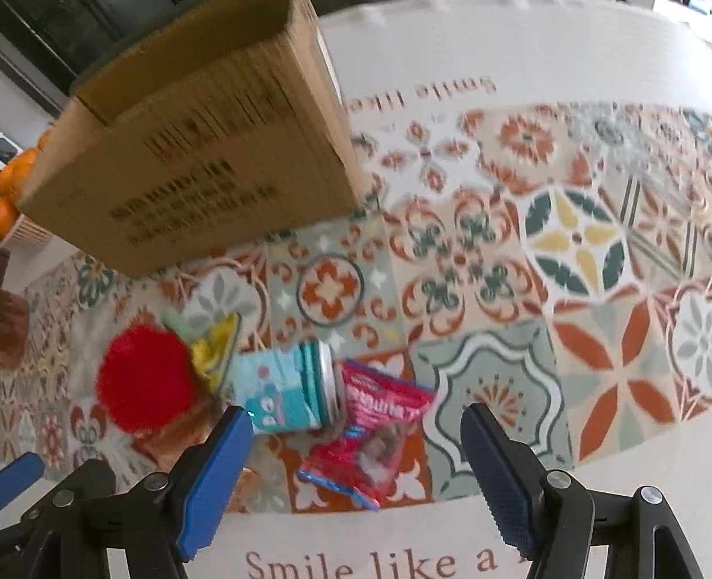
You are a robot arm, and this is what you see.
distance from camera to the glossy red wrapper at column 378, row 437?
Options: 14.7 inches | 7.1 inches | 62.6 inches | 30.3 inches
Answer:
7.1 inches
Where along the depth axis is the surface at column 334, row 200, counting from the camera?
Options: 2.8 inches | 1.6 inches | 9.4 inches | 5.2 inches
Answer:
9.4 inches
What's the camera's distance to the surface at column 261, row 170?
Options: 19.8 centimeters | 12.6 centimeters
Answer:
19.8 centimeters
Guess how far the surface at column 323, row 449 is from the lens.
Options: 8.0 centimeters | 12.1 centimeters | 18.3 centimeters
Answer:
18.3 centimeters
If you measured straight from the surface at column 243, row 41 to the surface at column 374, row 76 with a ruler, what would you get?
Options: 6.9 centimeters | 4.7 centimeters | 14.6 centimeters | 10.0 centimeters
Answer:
14.6 centimeters
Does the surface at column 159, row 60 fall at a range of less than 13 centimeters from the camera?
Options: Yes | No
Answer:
No
